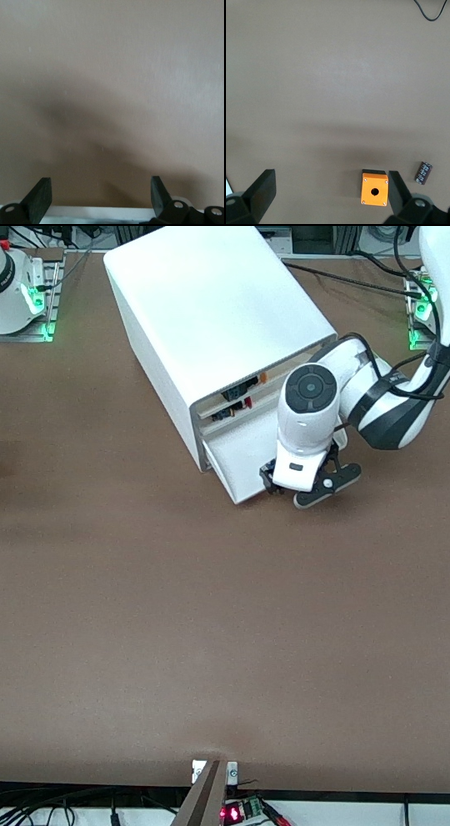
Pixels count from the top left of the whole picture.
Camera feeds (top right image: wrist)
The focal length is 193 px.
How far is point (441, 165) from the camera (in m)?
0.585
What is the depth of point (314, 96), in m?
0.587
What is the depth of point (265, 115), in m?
0.596
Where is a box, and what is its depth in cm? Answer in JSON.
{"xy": [375, 188], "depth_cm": 54.3}
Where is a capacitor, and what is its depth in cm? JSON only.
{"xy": [424, 173], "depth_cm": 56.0}
